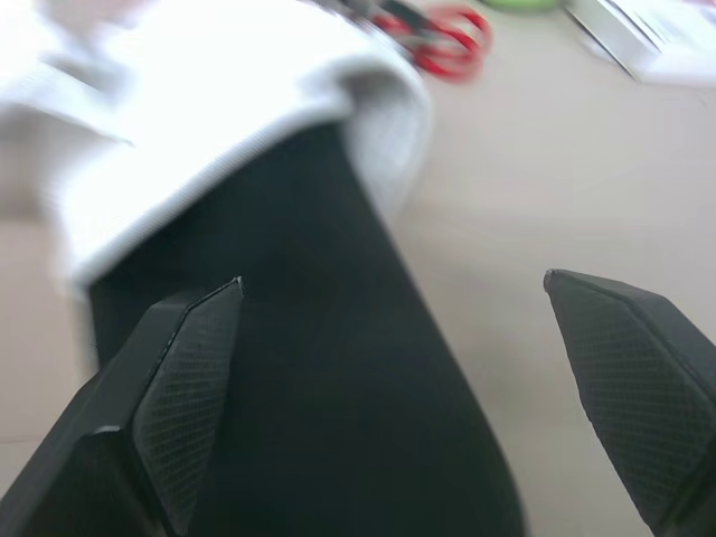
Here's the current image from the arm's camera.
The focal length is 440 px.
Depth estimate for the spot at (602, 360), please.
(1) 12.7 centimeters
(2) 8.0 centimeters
2

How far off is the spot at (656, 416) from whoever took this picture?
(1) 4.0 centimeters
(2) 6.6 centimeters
2

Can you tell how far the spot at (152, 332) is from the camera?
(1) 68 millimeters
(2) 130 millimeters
1

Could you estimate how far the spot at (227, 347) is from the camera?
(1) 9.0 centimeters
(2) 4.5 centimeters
1

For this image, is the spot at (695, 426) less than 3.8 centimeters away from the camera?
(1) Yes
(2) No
2

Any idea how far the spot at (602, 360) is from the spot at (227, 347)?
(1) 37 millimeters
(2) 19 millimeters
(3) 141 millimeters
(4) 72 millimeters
4

